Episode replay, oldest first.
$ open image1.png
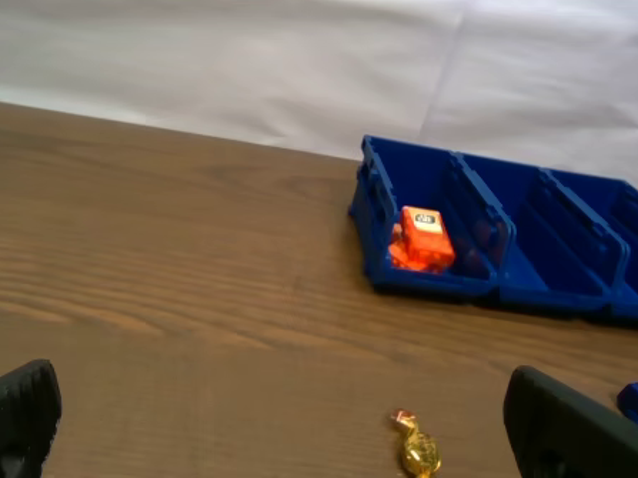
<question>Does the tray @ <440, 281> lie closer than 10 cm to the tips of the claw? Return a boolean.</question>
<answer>false</answer>
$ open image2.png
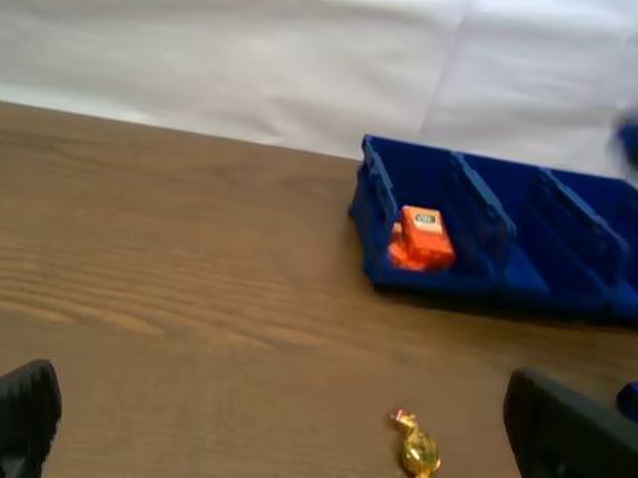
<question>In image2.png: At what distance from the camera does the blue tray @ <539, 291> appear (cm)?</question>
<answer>38.2 cm</answer>
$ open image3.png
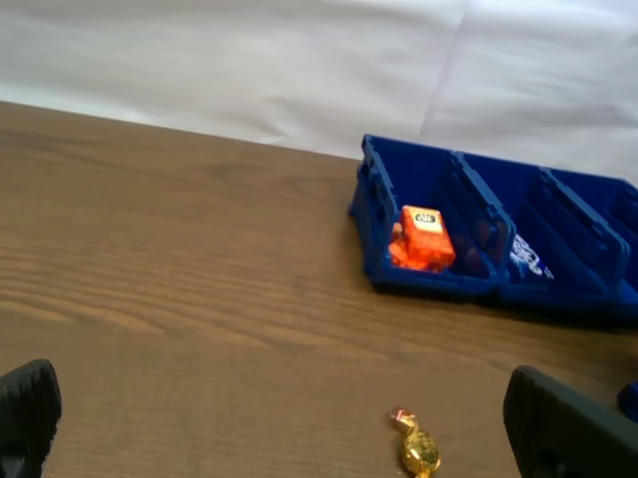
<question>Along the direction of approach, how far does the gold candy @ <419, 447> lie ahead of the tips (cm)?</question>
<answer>11.2 cm</answer>
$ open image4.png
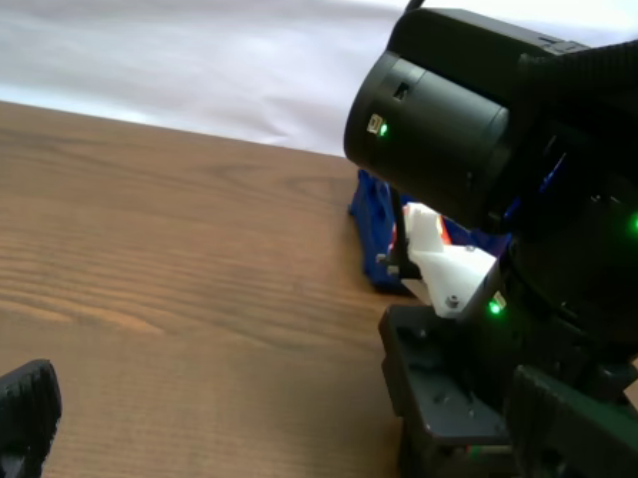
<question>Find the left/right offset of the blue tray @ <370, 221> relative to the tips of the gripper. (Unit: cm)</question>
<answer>right by 6.9 cm</answer>
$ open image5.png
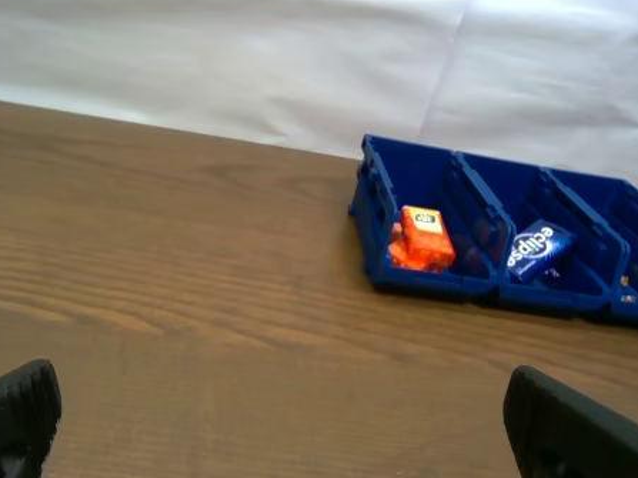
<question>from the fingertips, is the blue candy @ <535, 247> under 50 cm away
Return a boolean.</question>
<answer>true</answer>
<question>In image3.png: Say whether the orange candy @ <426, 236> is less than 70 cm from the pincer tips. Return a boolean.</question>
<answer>true</answer>
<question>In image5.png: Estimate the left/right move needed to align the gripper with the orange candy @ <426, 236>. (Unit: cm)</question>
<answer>right by 11.3 cm</answer>
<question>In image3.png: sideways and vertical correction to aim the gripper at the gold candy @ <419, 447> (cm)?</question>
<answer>right by 7.6 cm, then down by 15.7 cm</answer>
